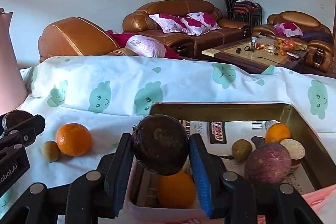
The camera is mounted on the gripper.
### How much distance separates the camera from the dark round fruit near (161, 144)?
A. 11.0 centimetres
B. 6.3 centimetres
A. 11.0 centimetres

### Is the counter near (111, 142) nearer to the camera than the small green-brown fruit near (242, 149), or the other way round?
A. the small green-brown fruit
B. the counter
A. the small green-brown fruit

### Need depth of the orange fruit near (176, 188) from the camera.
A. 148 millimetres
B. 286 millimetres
A. 148 millimetres

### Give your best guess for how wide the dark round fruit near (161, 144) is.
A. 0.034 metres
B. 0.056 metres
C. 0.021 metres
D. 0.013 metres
A. 0.034 metres

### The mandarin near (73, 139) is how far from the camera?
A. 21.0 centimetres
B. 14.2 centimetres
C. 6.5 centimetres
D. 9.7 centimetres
A. 21.0 centimetres

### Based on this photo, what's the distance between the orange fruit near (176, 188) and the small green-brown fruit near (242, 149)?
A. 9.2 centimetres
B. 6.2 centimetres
A. 9.2 centimetres

